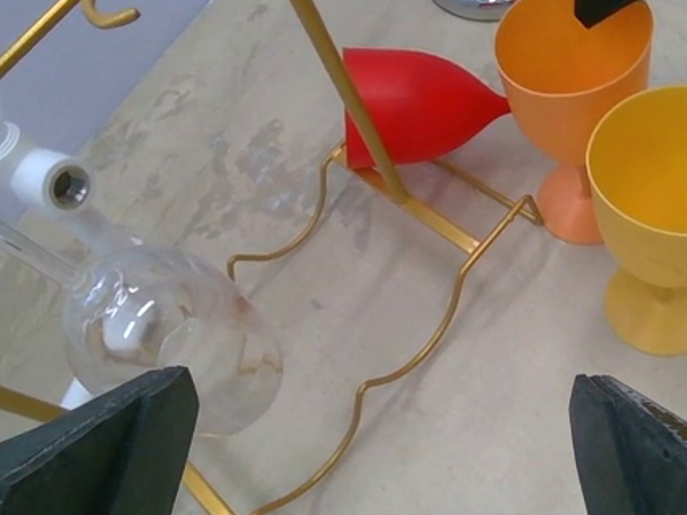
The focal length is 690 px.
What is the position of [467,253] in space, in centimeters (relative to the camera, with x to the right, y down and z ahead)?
(8.3, -0.3, 45.4)

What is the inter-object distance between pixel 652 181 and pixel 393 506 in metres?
0.254

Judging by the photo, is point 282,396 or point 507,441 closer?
point 507,441

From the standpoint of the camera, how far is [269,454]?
48.4 cm

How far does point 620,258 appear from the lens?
0.336 metres

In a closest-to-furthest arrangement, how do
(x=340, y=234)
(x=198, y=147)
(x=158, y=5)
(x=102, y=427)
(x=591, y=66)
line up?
(x=102, y=427), (x=591, y=66), (x=340, y=234), (x=198, y=147), (x=158, y=5)

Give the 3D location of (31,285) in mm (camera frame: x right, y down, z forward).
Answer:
(-274, 25, 643)

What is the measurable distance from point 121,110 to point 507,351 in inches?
18.39

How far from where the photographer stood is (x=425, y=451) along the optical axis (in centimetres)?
44.6

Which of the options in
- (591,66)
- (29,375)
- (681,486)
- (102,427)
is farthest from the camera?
(29,375)

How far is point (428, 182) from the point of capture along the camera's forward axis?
0.543m

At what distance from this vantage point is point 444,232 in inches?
18.26

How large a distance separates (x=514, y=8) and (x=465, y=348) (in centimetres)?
22.1

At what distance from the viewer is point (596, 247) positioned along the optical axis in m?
0.468

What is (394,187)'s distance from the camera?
47.1 centimetres

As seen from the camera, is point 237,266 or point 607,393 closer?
point 607,393

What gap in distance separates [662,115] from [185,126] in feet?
1.519

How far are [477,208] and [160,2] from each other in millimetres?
405

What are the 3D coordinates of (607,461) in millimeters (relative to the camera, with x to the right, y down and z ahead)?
(46, 35, 115)

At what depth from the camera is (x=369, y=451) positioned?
18.11 inches

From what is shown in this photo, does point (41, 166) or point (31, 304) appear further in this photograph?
point (31, 304)

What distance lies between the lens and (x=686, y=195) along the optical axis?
13.88 inches

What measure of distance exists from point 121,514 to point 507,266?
1.325ft
